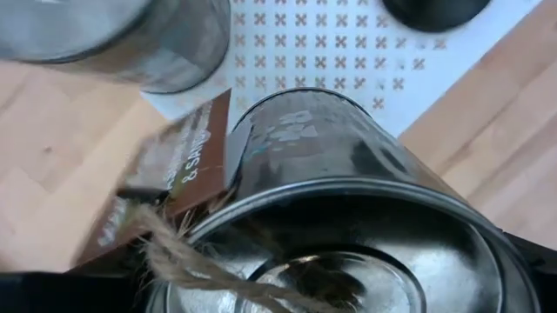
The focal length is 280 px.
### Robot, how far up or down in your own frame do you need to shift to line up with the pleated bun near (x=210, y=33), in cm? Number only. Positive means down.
not in frame

